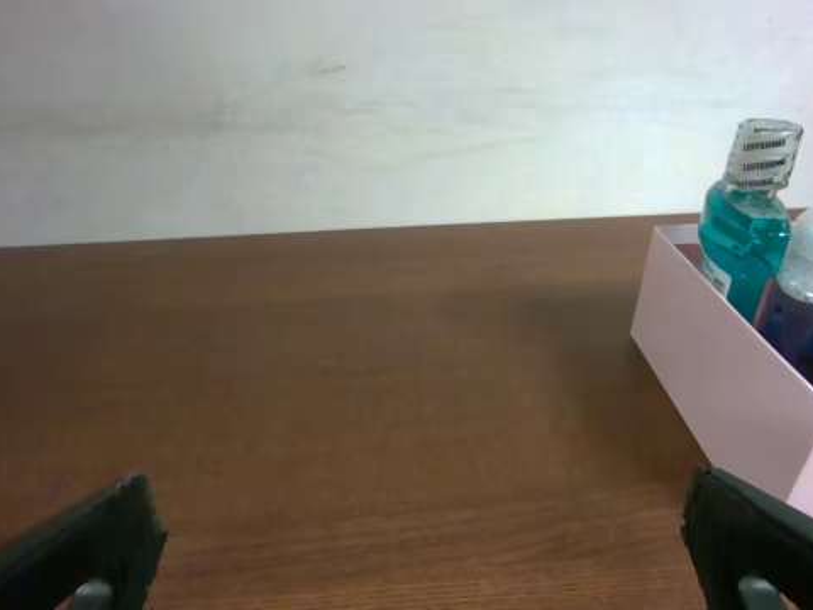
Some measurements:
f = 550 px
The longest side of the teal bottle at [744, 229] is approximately 10 cm.
